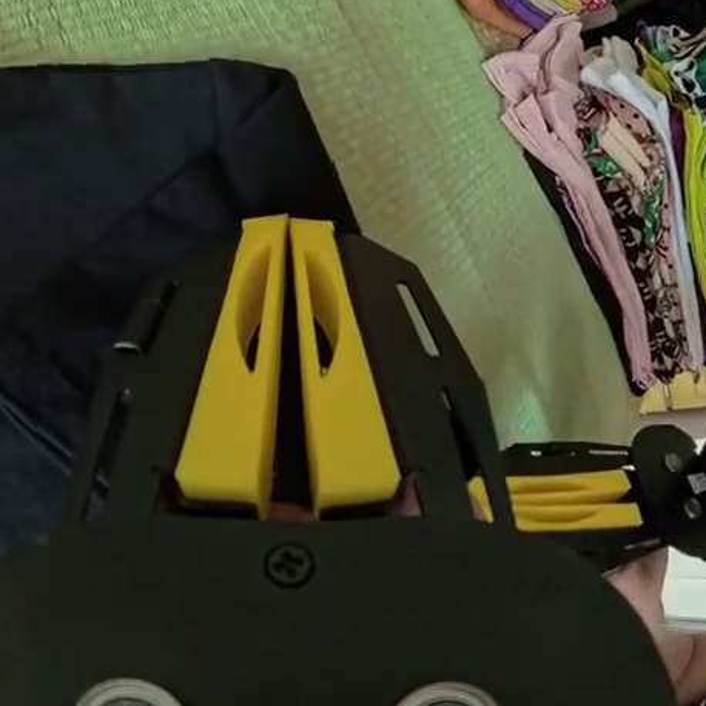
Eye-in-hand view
1. which one is more distant pixel (124, 230) or pixel (227, 424)
pixel (124, 230)
2. Pixel (65, 0): more than 0.07 m from the lens or not? (Y/N)
Y
3. In the actual world, pixel (430, 208) is how far from pixel (124, 230)? In metres, please. Roughly is fine. Number only.
0.20
